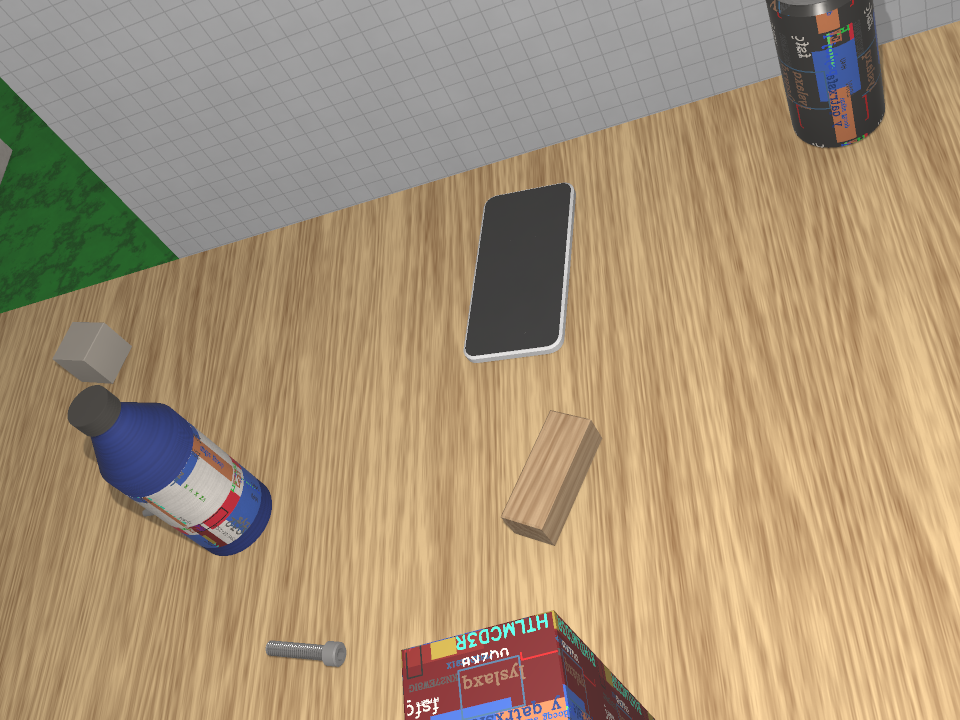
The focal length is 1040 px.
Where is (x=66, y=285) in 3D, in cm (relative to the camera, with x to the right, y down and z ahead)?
(-90.4, -16.3, 226.4)

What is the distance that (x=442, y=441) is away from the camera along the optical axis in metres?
0.73

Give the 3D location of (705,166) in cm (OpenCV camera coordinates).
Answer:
(17.0, -14.6, 77.9)

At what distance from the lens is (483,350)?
2.474ft

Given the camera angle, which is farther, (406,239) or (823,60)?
(406,239)

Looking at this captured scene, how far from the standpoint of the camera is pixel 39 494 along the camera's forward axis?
86.7 cm

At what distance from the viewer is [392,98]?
120.6cm

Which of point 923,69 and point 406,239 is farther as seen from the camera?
point 406,239

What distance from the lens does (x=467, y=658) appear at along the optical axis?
44.1cm

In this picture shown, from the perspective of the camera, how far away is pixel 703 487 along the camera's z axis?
0.64m

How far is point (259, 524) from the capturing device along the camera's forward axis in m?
0.75

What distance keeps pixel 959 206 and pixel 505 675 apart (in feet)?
1.48

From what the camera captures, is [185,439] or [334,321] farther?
[334,321]

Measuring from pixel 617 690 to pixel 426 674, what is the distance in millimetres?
111

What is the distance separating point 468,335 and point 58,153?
215.6 cm

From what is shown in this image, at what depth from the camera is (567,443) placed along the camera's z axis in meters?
0.66

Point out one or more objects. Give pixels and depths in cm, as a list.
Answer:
- cube [92, 352]: 88.5 cm
- block [552, 477]: 65.0 cm

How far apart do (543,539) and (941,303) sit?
0.944 ft
